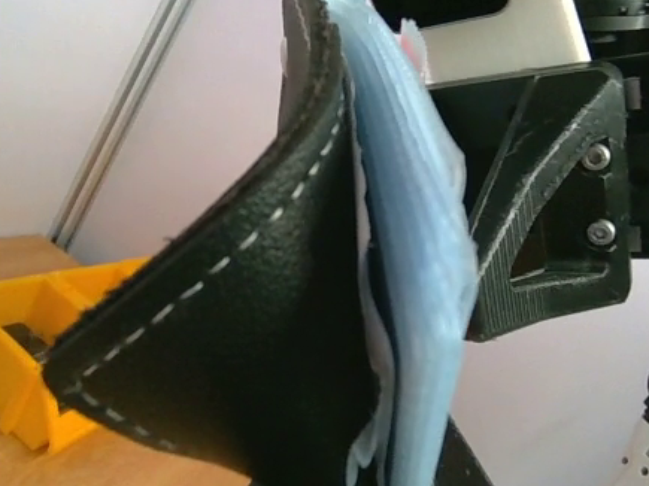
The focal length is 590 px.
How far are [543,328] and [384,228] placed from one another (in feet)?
2.432

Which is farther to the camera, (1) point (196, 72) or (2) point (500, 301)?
(1) point (196, 72)

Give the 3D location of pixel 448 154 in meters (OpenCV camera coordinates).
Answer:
(0.014, -0.010, 0.063)

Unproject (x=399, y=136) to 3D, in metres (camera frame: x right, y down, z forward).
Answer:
(0.008, -0.011, 0.061)

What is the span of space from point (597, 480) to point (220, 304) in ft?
2.754

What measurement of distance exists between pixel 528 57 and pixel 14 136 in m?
0.755

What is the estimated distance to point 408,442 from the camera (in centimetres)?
6.0

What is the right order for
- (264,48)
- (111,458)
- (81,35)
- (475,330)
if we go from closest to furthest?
(475,330), (111,458), (81,35), (264,48)

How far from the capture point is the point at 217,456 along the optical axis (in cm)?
5.6

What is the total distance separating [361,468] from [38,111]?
82.7 centimetres

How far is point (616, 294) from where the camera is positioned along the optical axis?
15.5 centimetres

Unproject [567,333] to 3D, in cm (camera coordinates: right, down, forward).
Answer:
(31.2, 11.6, 73.1)

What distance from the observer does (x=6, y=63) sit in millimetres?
690

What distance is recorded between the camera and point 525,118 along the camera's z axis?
142 millimetres

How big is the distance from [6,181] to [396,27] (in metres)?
0.764

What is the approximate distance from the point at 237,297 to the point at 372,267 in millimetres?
18

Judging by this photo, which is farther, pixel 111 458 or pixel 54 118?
pixel 54 118

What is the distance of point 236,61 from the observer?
2.754 ft

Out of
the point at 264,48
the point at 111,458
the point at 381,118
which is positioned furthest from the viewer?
the point at 264,48

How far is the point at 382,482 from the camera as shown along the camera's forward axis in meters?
0.063

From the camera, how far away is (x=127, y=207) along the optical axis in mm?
923

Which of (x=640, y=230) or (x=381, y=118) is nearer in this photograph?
(x=381, y=118)

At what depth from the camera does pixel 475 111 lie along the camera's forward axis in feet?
0.545
